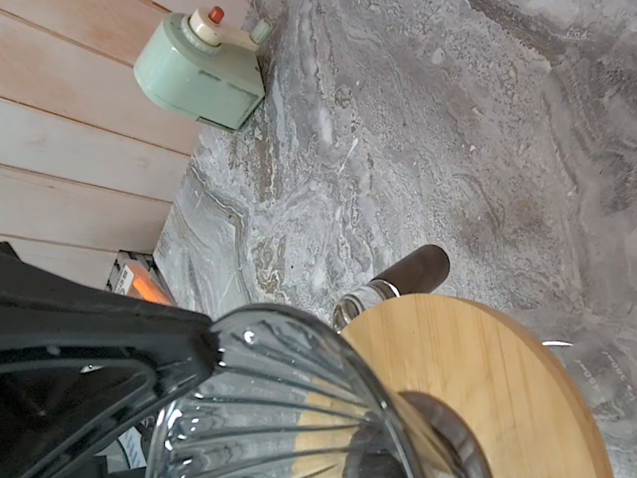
What's the camera's distance to the surface at <498, 138> (inches)?
=> About 11.0 in.
Estimate depth: the surface at <153, 476>. [inches]
=> About 6.4 in.
I'd like the distance from the camera to the surface at <18, 177>. [inches]
=> About 24.4 in.
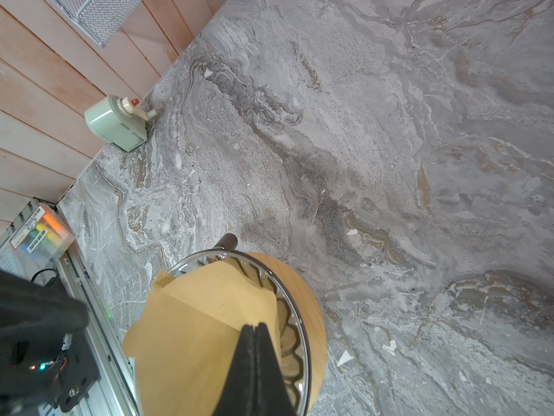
What's the camera's distance to the surface at <81, 273> (inches)?
=> About 15.3 in.
Estimate depth: the surface at <525, 86>. [inches]
=> About 11.9 in.
I'd like the distance from the camera to the surface at <273, 363>. [inches]
=> About 2.8 in.
